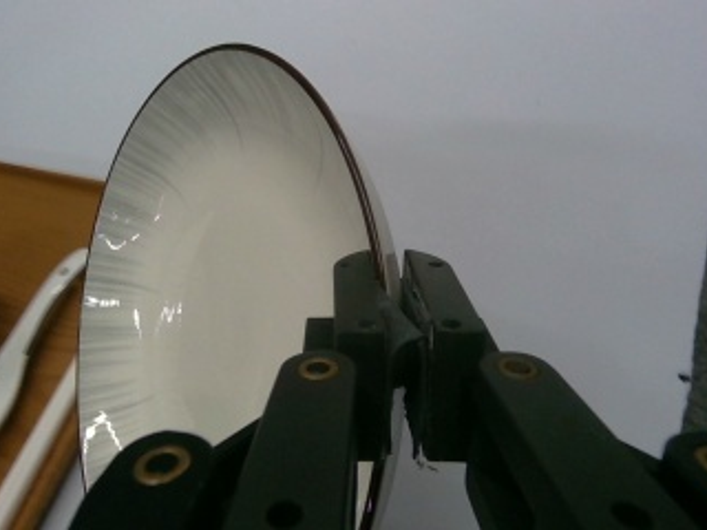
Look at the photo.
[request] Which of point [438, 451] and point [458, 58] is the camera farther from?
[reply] point [458, 58]
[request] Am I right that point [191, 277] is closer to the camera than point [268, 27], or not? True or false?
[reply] true
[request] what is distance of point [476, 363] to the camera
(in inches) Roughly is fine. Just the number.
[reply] 3
